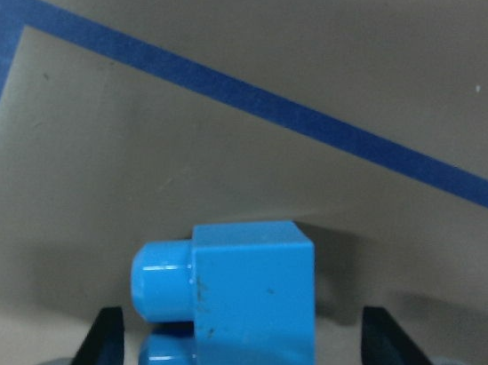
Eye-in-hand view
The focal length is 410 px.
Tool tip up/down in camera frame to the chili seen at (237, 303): No chili in this image
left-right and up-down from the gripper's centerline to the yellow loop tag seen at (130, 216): No yellow loop tag visible
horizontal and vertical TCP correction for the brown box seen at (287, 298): Not in frame
